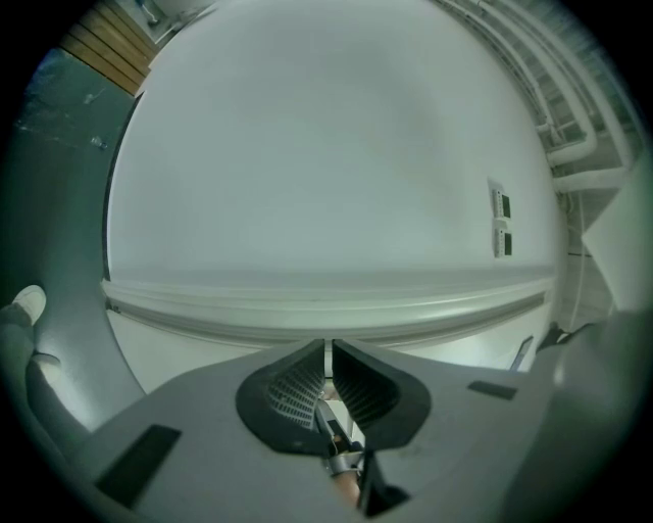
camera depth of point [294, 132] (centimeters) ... 26
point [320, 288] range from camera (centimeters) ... 29
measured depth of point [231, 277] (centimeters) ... 29
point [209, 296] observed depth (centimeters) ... 28
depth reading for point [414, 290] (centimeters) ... 29
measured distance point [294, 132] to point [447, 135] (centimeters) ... 38
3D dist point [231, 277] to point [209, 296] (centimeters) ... 7
